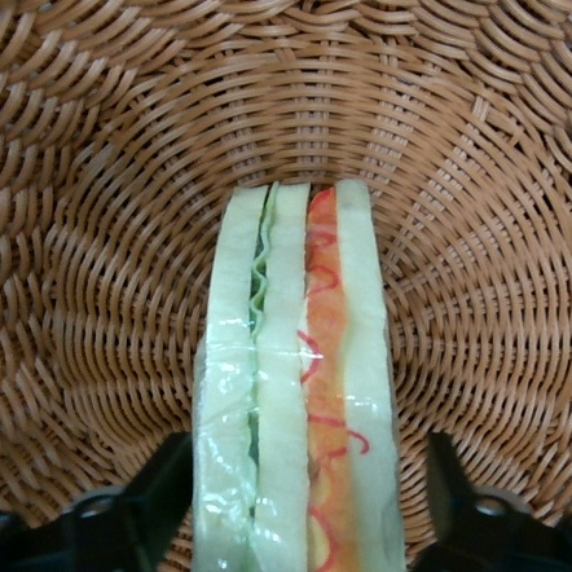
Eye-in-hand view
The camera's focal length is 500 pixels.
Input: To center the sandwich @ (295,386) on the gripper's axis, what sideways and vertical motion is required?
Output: Shift it 0.2 centimeters to the left and 3.2 centimeters up.
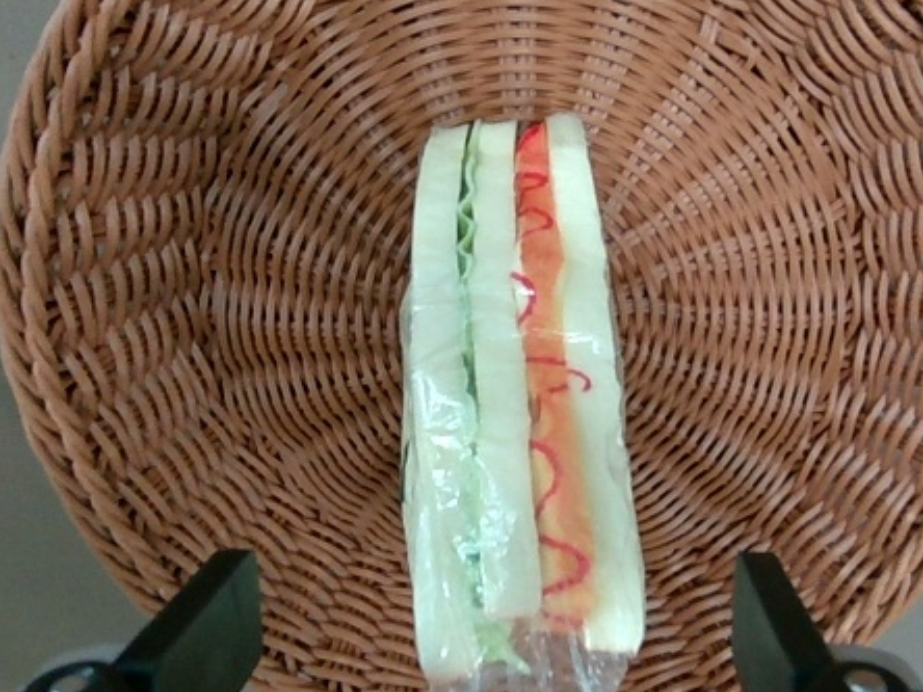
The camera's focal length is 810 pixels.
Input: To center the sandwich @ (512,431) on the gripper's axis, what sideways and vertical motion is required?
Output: Shift it 0.1 centimeters to the right and 2.0 centimeters up.
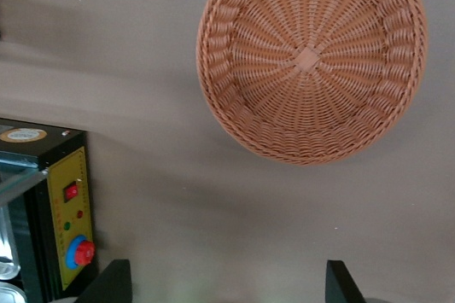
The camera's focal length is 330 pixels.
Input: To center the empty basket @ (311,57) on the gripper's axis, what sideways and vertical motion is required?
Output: Shift it 9.2 centimeters to the right and 14.2 centimeters up.
